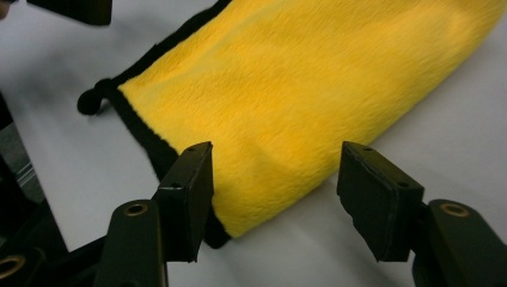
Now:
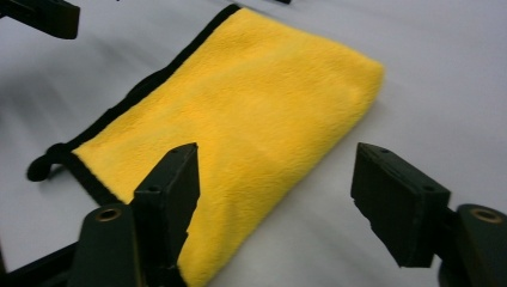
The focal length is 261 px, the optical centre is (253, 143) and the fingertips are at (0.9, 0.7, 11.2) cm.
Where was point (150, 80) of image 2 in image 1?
[200, 15]
